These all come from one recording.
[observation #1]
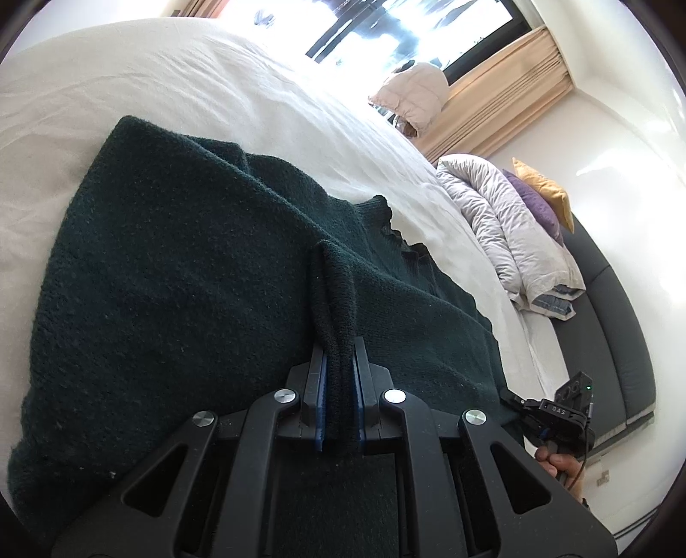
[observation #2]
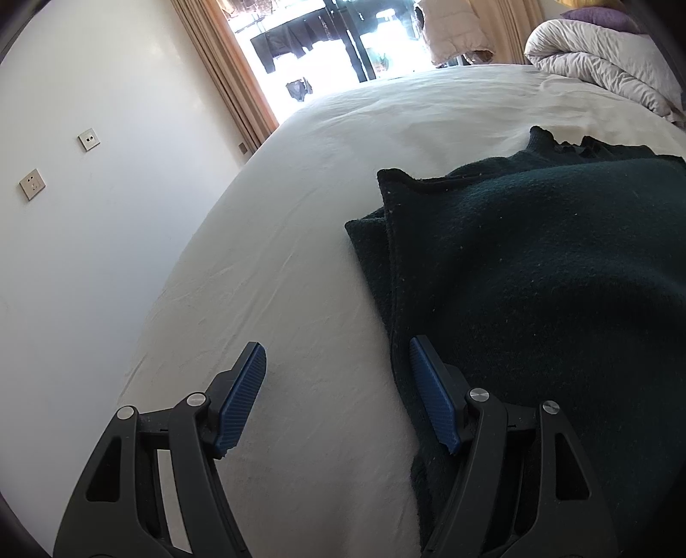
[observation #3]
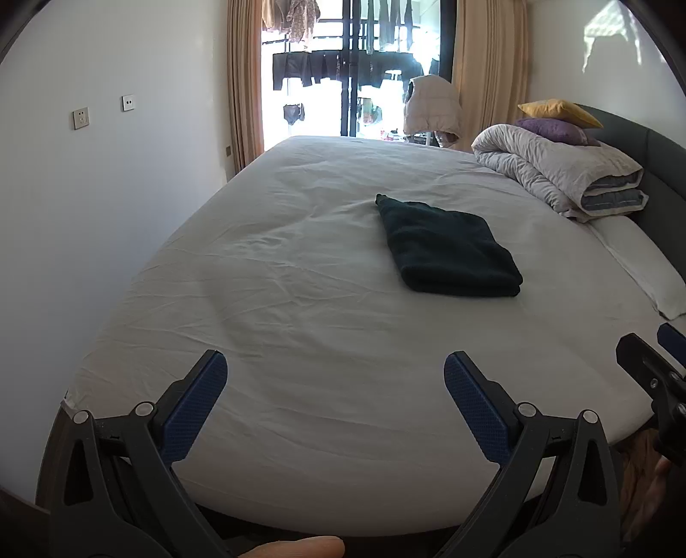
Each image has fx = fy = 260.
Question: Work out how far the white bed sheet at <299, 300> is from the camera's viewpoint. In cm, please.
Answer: Approximately 38.8 centimetres.

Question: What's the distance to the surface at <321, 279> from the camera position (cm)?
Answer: Approximately 42.7 centimetres.

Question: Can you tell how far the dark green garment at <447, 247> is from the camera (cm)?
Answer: Approximately 46.2 centimetres.

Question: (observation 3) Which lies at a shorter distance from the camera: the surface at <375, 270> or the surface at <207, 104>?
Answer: The surface at <375, 270>.

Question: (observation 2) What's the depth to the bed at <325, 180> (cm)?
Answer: Approximately 27.3 centimetres.

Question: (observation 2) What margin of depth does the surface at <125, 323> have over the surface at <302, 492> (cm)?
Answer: Approximately 67.6 centimetres.

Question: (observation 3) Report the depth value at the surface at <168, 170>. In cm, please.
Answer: Approximately 134.9 centimetres.

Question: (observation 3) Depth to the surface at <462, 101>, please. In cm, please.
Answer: Approximately 200.2 centimetres.

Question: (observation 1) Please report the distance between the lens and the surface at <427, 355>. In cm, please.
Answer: Approximately 18.2 centimetres.

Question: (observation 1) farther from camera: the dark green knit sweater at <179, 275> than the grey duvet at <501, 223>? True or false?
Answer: False.

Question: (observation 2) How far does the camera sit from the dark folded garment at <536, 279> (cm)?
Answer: Approximately 9.6 centimetres.

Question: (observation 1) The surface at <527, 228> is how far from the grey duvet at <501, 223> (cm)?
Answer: Approximately 14.4 centimetres.

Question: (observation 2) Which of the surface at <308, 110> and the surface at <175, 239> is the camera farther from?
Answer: The surface at <175, 239>.

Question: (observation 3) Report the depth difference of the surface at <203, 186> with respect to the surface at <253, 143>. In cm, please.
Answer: Approximately -35.9 centimetres.

